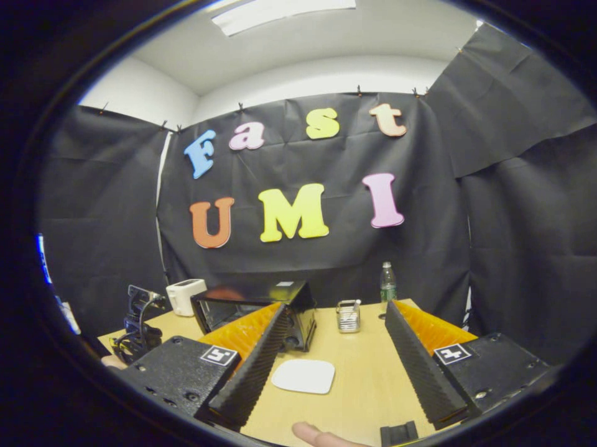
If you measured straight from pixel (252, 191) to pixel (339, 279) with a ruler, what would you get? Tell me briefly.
I get 27.8 inches.
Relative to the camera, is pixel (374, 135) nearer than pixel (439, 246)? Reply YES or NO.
NO.
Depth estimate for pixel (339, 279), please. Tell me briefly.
About 36.1 inches from the camera.
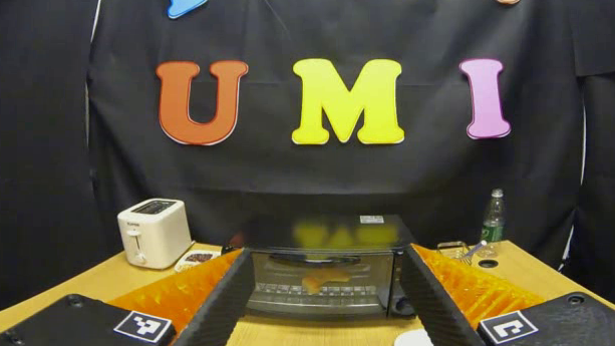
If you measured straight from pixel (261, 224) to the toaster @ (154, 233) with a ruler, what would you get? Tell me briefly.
I get 10.1 inches.
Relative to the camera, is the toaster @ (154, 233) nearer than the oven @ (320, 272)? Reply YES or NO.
NO.
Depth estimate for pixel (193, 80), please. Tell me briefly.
About 36.7 inches from the camera.
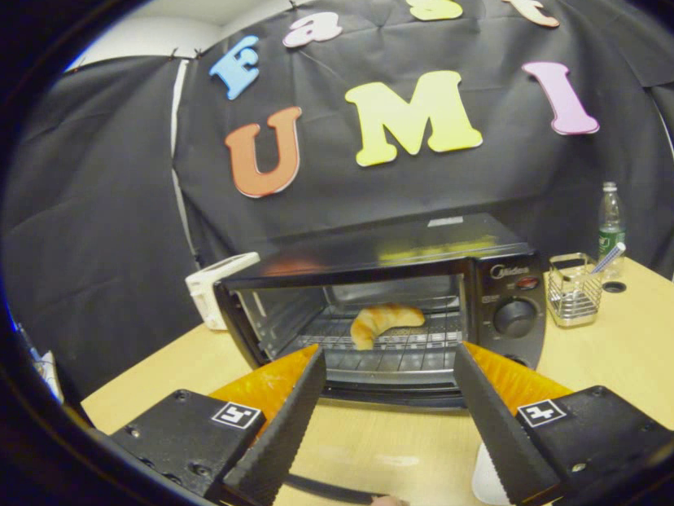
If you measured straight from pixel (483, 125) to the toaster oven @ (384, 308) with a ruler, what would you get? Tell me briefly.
I get 23.7 inches.
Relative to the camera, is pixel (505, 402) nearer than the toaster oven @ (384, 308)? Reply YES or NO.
YES.
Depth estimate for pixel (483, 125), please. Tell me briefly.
About 21.5 inches from the camera.
